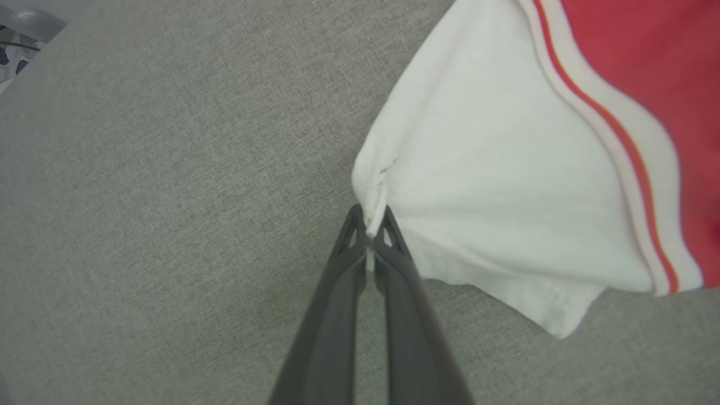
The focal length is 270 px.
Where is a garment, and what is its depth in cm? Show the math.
Position in the image: (486, 162)
Edge pixels: (430, 35), (557, 335)
Size in pixels = sqrt((557 - 430)**2 + (335 - 35)**2) = 326 px
Actual size ~ 14.1 cm
Depth = focal length * actual size / size in pixels = 270 * 14.1 / 326 = 11.7 cm
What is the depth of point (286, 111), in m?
0.130
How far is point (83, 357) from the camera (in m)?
0.148
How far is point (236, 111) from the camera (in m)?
0.134
